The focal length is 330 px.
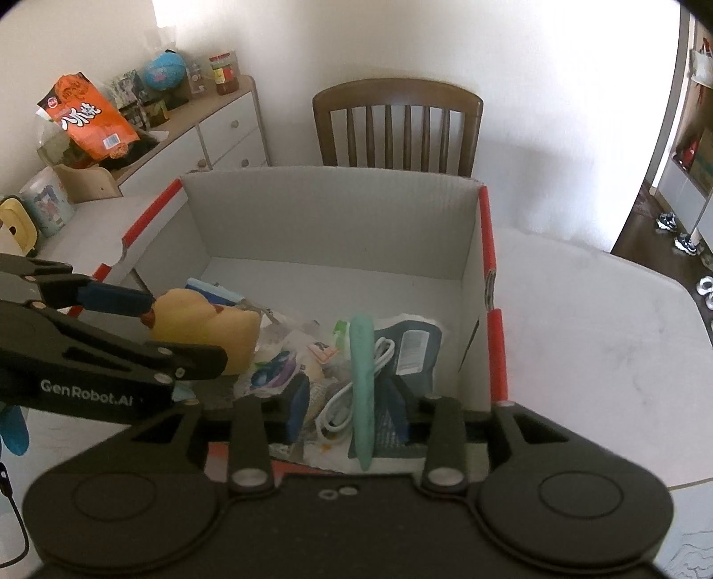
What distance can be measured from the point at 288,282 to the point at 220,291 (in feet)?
0.275

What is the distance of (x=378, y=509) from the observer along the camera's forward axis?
4.9 cm

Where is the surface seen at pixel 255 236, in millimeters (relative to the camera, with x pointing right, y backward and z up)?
(-94, -319, 69)

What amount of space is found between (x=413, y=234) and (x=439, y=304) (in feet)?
0.221

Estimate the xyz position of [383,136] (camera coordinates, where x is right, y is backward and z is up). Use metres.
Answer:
(0.100, -0.876, 0.490)

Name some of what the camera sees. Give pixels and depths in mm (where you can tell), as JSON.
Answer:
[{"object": "dark pouch", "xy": [411, 348], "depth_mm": 200}, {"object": "orange bag", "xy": [87, 118]}, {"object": "mint green stick", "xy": [362, 374], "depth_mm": 193}, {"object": "box", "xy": [472, 249]}, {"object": "sideboard", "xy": [187, 129], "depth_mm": 658}, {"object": "white cable", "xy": [343, 409]}]

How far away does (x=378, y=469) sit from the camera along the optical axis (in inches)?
6.55

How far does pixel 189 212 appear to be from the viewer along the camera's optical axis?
0.983 feet

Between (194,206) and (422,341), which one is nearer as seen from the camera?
(422,341)

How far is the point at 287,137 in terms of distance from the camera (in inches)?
39.72

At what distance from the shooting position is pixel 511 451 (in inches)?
2.45

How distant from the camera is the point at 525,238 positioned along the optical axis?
0.338 m

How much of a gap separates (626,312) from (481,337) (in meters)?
0.243

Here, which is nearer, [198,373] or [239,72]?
[198,373]

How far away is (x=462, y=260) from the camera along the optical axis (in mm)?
283

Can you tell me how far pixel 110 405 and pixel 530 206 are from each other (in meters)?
1.160

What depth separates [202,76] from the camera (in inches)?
32.97

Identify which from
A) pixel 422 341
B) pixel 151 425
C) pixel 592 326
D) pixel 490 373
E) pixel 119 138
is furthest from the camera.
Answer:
pixel 119 138
